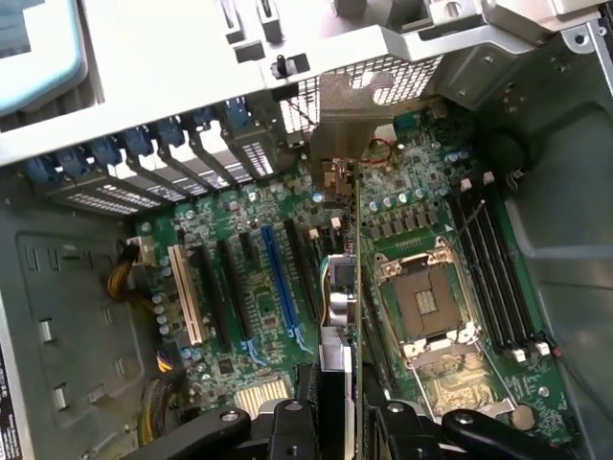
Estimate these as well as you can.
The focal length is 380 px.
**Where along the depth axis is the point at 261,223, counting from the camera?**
Around 33.8 cm

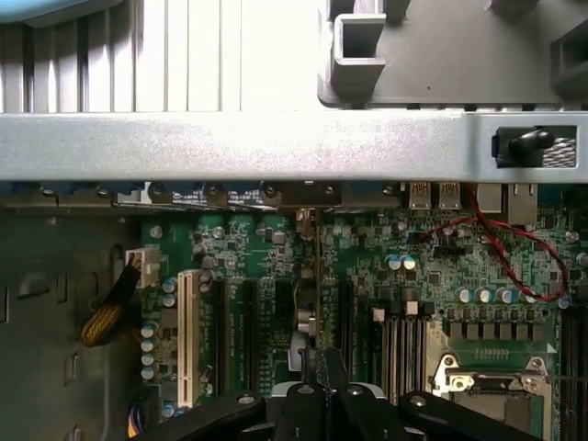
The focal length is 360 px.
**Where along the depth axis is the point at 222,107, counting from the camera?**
Around 25.1 cm

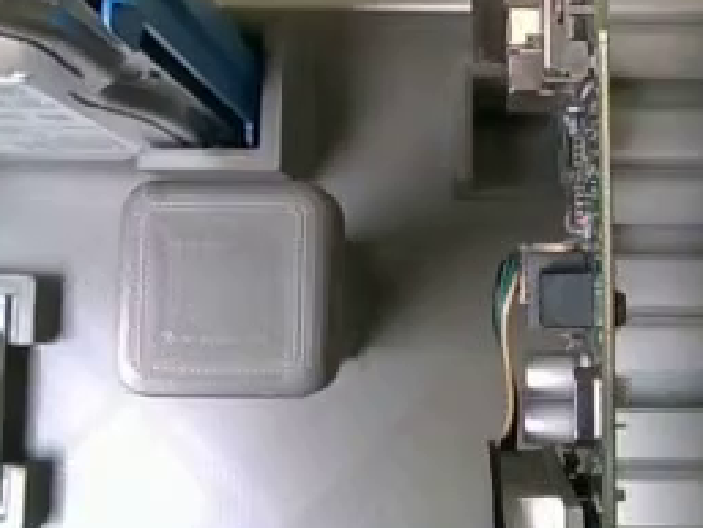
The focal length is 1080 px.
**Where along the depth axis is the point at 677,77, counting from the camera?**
Around 28.3 cm

